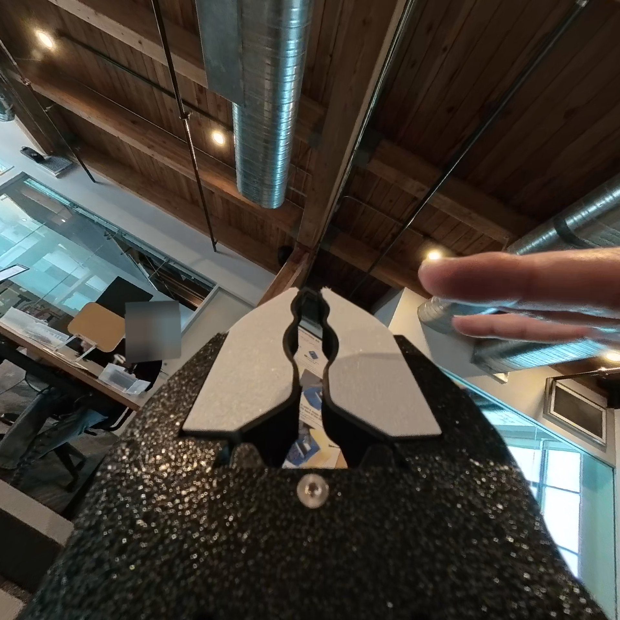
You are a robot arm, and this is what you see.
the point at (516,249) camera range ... 201.1 cm
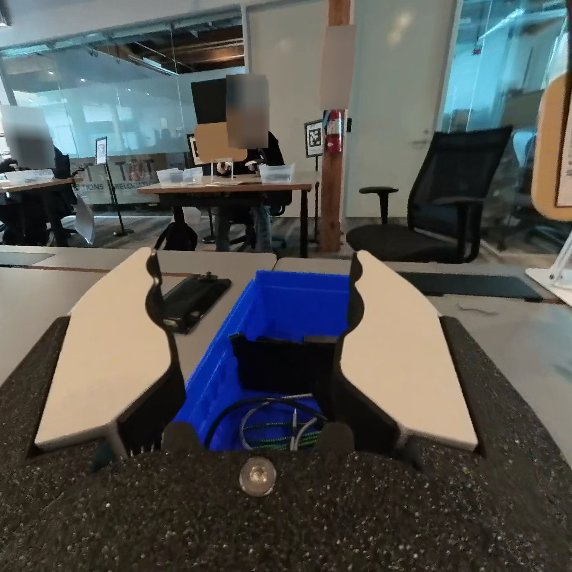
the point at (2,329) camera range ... 49.9 cm
